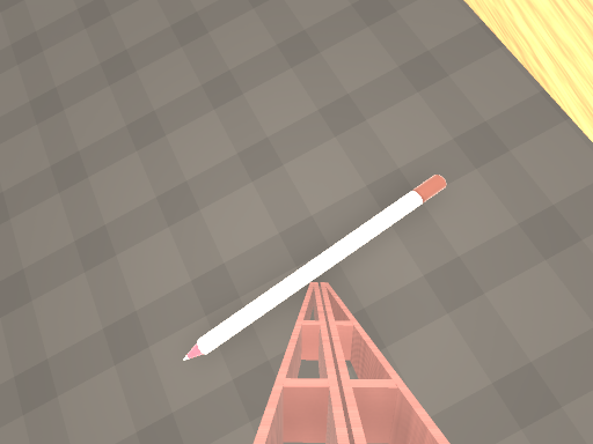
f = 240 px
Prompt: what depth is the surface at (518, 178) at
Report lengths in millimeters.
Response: 109 mm

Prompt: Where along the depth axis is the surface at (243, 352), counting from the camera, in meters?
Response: 0.106 m

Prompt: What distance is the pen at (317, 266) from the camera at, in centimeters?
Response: 10.3 cm

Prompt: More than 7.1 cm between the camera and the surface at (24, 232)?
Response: Yes

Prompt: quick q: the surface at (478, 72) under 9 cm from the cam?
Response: No

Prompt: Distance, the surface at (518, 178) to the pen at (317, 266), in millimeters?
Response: 99 mm

